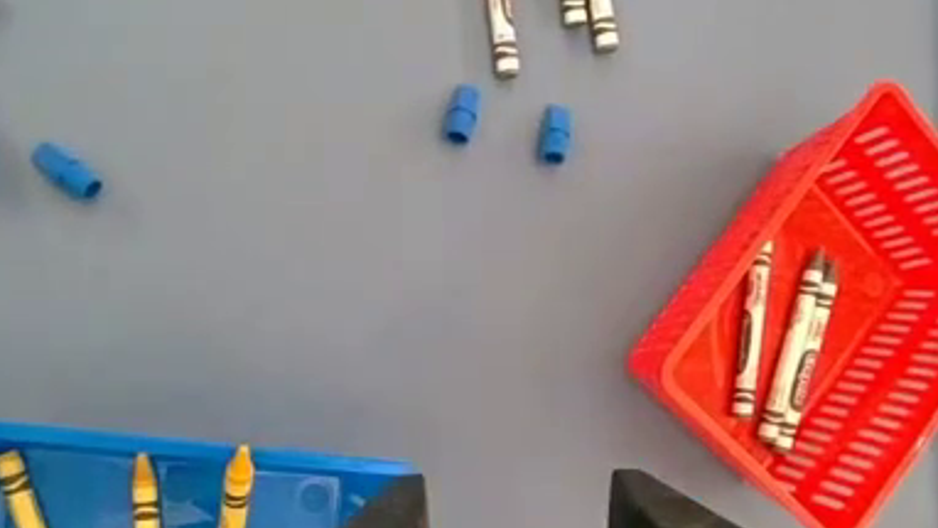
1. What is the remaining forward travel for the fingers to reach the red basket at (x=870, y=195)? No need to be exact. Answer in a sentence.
In the gripper's forward direction, the gap from the tips to the red basket at (x=870, y=195) measures 26 centimeters.
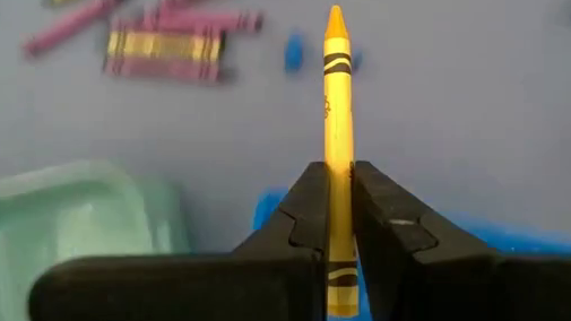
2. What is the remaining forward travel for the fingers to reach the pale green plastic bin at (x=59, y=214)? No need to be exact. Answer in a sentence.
In the gripper's forward direction, the gap from the tips to the pale green plastic bin at (x=59, y=214) measures 11 centimeters.
